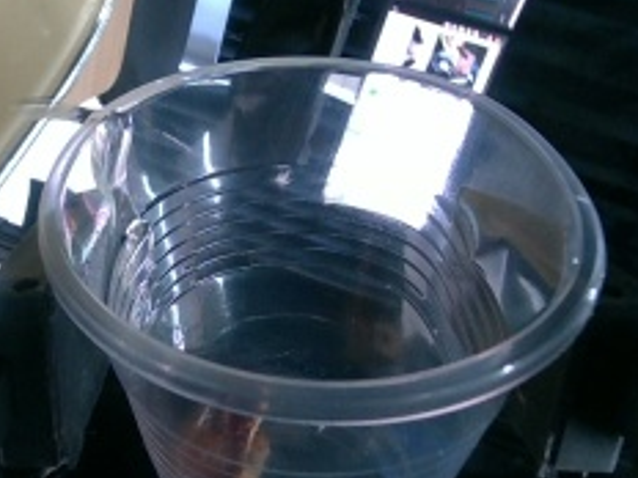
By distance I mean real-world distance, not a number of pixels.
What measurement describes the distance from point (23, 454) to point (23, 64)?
0.306ft

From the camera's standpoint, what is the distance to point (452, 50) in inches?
81.83

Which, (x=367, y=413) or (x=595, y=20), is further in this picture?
(x=595, y=20)

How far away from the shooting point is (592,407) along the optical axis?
3.21 inches

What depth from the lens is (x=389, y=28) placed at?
2038mm

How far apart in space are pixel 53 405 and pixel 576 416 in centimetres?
6.6

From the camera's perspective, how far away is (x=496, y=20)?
2.08 meters

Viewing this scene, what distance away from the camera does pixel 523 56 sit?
226.8 centimetres

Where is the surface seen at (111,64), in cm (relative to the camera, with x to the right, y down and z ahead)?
(-17.7, -15.0, 48.6)

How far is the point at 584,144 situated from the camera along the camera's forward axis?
8.034ft

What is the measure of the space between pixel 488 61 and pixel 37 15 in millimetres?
2140

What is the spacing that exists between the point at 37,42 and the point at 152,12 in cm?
97.7

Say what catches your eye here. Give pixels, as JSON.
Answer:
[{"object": "cup", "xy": [314, 276]}]

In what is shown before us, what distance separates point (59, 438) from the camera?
2.92 inches

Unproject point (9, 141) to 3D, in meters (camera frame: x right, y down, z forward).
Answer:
(-0.068, -0.021, 0.122)

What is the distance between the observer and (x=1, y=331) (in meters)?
0.07
